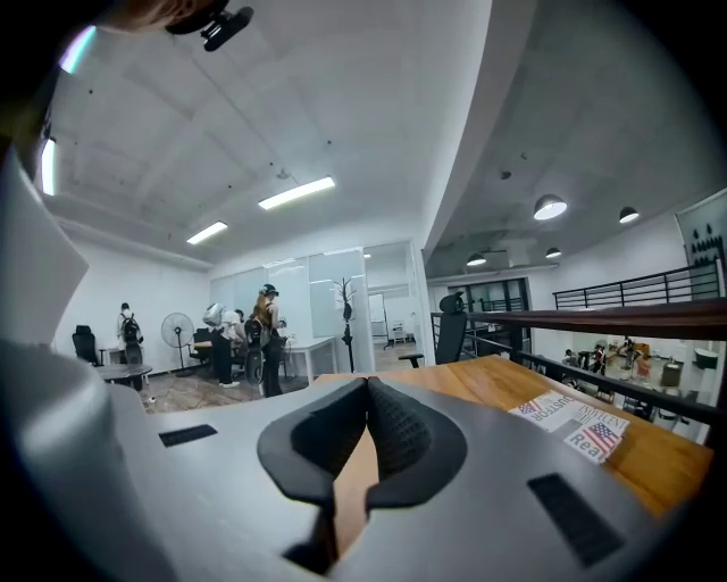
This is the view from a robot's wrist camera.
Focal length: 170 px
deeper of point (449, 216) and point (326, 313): Point (326, 313)
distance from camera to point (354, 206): 3.4 m
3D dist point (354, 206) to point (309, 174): 1.1 m
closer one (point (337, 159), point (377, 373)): Point (377, 373)
